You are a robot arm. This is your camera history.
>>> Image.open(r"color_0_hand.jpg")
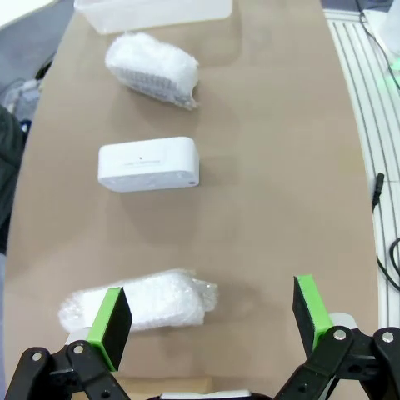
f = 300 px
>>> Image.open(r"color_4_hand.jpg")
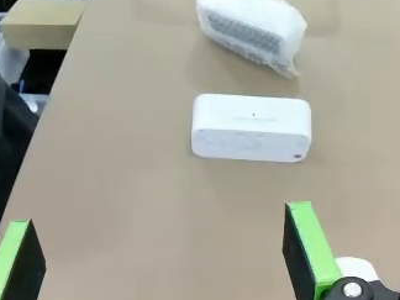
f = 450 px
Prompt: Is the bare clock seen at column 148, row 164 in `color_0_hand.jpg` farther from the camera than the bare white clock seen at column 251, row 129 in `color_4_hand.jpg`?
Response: No.

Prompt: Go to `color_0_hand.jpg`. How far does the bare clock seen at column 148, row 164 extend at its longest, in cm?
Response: 13.7 cm.

